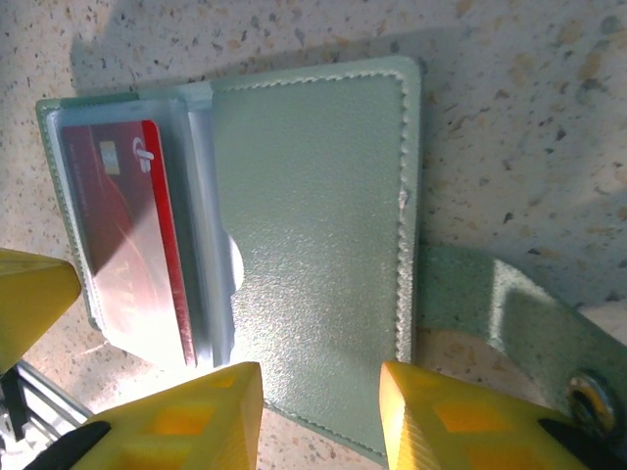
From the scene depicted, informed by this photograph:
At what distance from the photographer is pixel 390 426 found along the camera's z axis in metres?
0.083

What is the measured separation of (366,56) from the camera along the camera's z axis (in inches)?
3.50

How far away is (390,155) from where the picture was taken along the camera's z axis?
0.278 ft

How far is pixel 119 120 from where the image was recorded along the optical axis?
0.391ft

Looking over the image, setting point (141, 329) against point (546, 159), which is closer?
point (546, 159)

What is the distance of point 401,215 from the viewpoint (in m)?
0.087

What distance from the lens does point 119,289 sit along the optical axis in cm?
14.8

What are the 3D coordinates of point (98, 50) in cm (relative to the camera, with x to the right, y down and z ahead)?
(-7.9, -6.9, 13.9)

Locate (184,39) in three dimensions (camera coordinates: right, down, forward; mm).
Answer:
(-40, -61, 116)

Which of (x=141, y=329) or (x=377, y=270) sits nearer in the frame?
(x=377, y=270)

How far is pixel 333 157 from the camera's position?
3.59 inches

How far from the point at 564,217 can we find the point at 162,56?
0.123 metres

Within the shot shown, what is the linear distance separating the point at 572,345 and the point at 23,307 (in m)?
0.164

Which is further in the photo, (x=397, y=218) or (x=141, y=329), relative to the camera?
(x=141, y=329)

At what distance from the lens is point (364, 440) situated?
0.117m

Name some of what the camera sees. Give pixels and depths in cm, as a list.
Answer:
- red card (118, 224): 13.5 cm
- snap (588, 392): 7.4 cm

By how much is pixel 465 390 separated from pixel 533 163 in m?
0.047

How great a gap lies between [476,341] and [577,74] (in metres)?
0.060
